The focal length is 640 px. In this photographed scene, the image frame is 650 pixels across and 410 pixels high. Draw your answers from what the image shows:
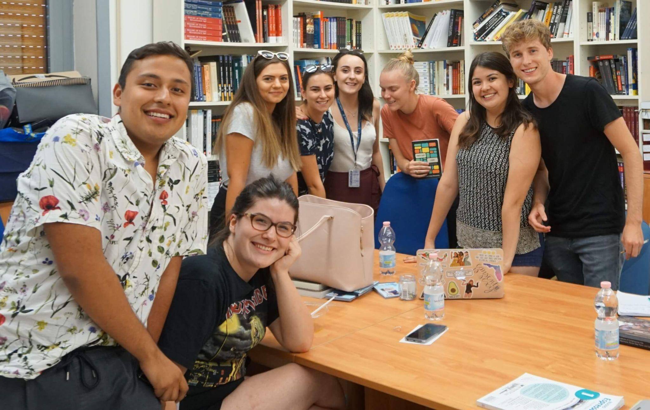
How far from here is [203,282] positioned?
1728mm

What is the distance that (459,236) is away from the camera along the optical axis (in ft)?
9.31

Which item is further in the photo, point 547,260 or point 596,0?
point 596,0

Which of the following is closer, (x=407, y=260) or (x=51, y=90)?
(x=407, y=260)

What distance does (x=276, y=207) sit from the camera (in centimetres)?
191

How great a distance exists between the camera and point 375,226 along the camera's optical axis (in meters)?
3.29

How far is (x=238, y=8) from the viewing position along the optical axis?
4410 millimetres

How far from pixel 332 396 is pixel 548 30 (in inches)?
66.8

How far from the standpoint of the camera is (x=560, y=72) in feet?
15.7

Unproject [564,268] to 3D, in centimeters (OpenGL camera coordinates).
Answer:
(101, -27, -268)

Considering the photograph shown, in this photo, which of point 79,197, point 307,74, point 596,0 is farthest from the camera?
point 596,0

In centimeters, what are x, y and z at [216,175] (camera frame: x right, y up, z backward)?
(-76, 20, -448)

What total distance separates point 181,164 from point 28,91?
223 cm

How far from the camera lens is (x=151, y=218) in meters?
1.49

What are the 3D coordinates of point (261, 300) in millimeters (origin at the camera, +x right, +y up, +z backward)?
(-195, -293, -1960)

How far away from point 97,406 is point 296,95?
12.1ft

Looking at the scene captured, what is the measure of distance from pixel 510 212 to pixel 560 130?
1.29 ft

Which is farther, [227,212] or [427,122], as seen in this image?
[427,122]

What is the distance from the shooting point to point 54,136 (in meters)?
1.32

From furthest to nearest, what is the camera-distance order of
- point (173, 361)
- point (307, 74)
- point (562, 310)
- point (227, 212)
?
point (307, 74) → point (227, 212) → point (562, 310) → point (173, 361)

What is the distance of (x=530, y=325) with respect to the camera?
205cm

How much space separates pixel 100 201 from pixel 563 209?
1.91 metres

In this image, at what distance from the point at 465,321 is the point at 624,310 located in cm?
52
